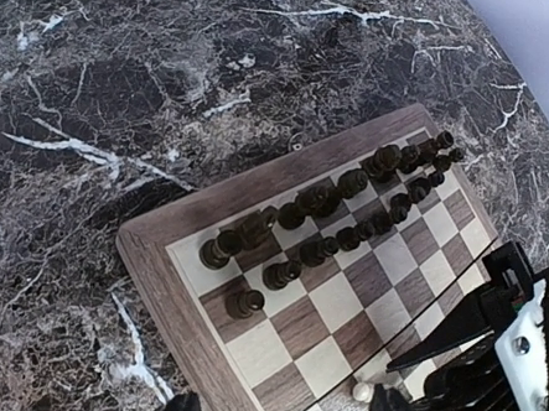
Operator: How far does the camera sit from the point at column 465, row 263, in millimeters?
Robot: 323
Operator: How far does the camera sit from the point at column 244, row 276, in millimeters?
Robot: 243
Operator: How far does the camera sit from the point at column 26, row 167, in millimeters?
Robot: 231
Operator: How far does the camera sit from the point at column 356, row 154, in millimeters?
Robot: 312
